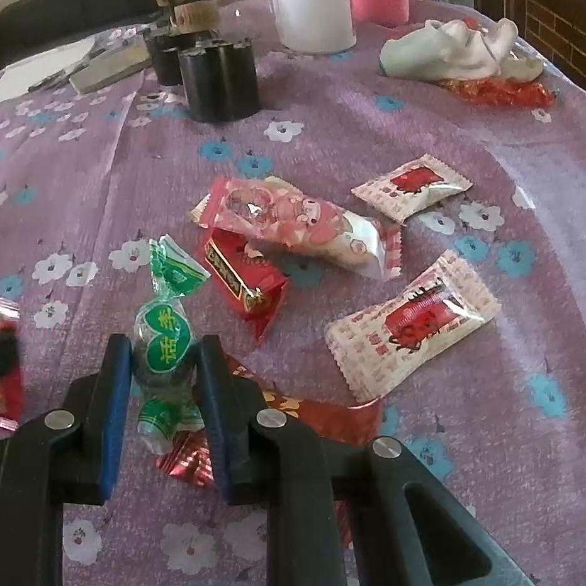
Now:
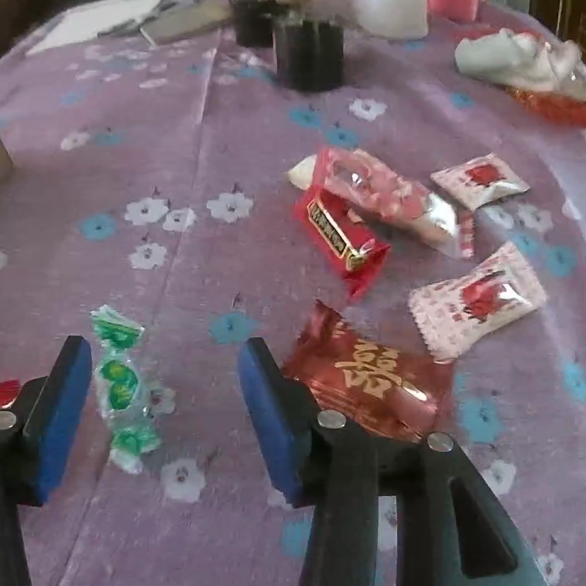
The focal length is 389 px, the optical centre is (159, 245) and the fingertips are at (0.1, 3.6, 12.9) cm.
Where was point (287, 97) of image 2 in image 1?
[199, 131]
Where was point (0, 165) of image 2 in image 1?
out of view
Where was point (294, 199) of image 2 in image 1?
[196, 240]
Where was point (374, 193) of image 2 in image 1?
[275, 222]
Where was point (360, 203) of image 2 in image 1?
[258, 236]
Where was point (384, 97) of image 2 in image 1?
[303, 115]
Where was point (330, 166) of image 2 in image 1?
[225, 200]
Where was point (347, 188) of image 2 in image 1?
[242, 222]
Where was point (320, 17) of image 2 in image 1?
[229, 42]
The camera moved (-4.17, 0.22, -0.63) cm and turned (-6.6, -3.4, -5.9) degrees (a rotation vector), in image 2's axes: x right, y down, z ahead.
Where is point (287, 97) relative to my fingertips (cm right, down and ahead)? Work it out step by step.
Same point in image 1: (199, 131)
Lens distortion: too large to triangulate
Depth by eye ≈ 26.7 cm
Right of the camera ≈ 9.6 cm
Down from the camera ≈ -11.2 cm
Offset = (right, down, depth) - fingertips = (9.6, -11.2, 26.7) - (0.1, 3.6, 12.9) = (9.5, -14.8, 13.8) cm
Between the fingers? no
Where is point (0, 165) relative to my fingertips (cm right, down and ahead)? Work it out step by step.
Same point in image 1: out of view, so can't triangulate
Depth by eye ≈ 29.2 cm
Right of the camera ≈ -12.9 cm
Down from the camera ≈ -6.4 cm
Offset = (right, down, depth) - fingertips = (-12.9, -6.4, 29.2) - (0.1, 3.6, 12.9) = (-13.0, -10.0, 16.3) cm
Between the fingers? no
